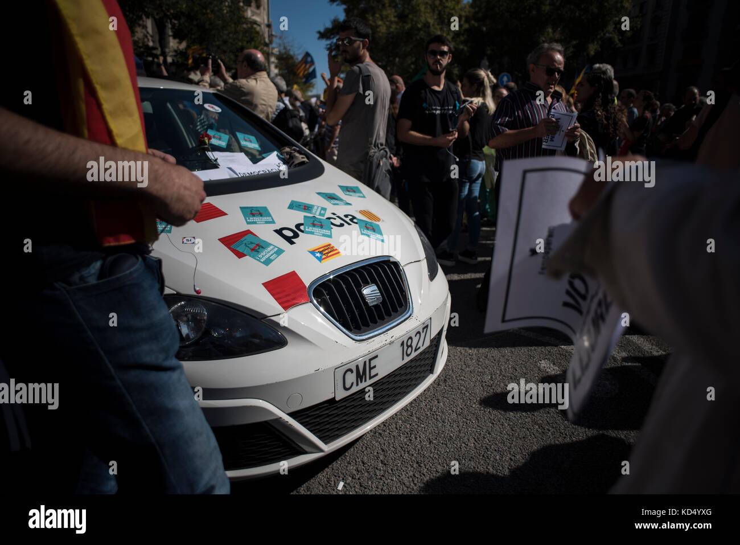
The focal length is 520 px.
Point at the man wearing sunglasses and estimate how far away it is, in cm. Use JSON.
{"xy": [433, 142], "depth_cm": 414.0}
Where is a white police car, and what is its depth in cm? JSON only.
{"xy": [290, 288], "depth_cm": 216.3}
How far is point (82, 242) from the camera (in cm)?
134.7
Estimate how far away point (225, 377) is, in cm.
193.9
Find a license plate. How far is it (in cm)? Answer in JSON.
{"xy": [380, 361], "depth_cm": 224.1}
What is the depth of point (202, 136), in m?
2.985
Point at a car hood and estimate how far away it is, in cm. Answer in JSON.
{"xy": [281, 241], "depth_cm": 234.7}
